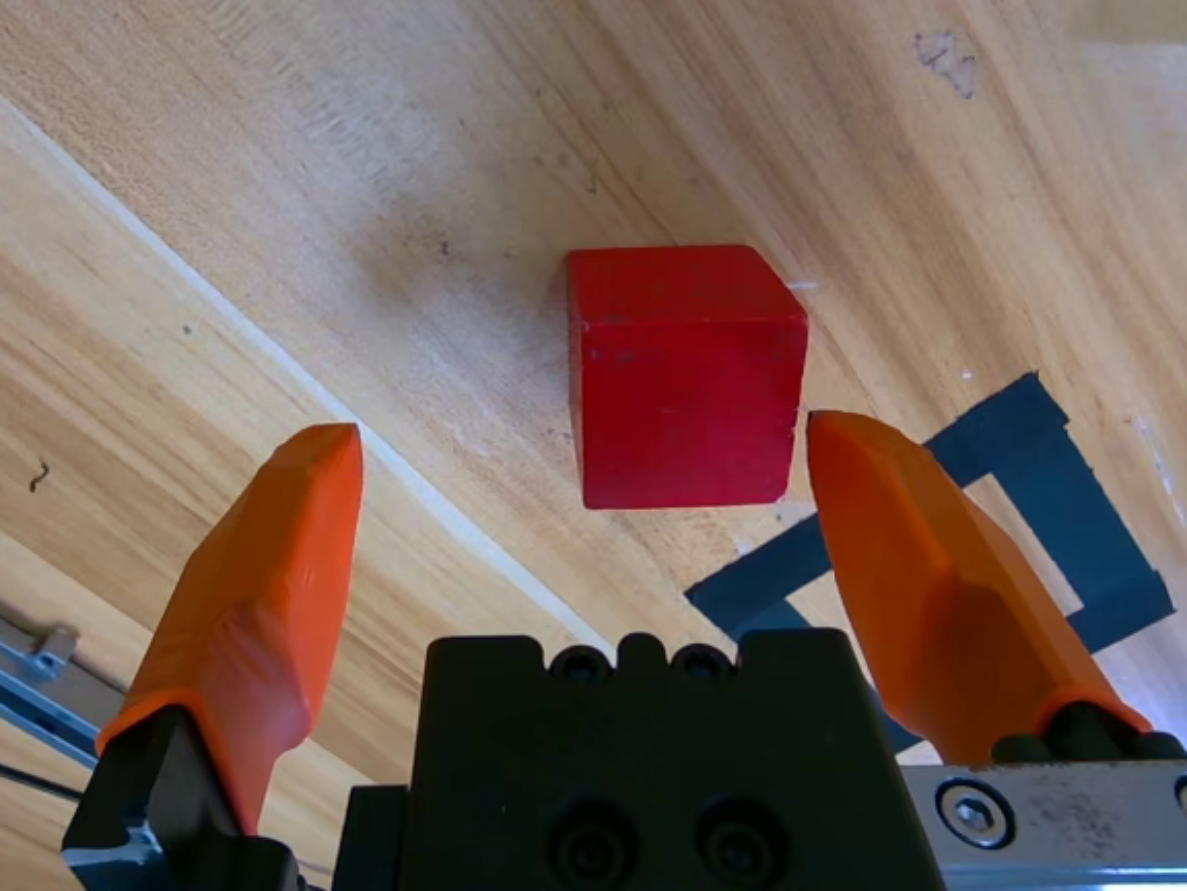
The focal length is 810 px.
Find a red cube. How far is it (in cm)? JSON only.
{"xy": [687, 335], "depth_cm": 14.0}
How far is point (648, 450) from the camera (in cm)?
15.1
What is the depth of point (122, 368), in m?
0.18
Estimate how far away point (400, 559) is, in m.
0.21
